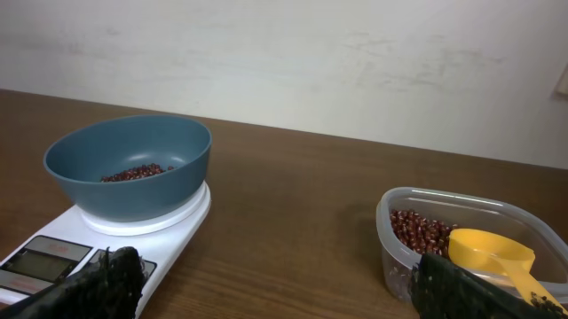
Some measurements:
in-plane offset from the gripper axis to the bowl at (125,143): 211 millimeters to the left / 69 millimeters down
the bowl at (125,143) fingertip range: 361 millimeters
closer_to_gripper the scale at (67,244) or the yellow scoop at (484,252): The yellow scoop
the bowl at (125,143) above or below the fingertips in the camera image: Above
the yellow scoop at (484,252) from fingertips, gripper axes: 177 millimeters to the right / 108 millimeters down / 123 millimeters forward
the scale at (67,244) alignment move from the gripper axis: 221 millimeters to the left / 131 millimeters down
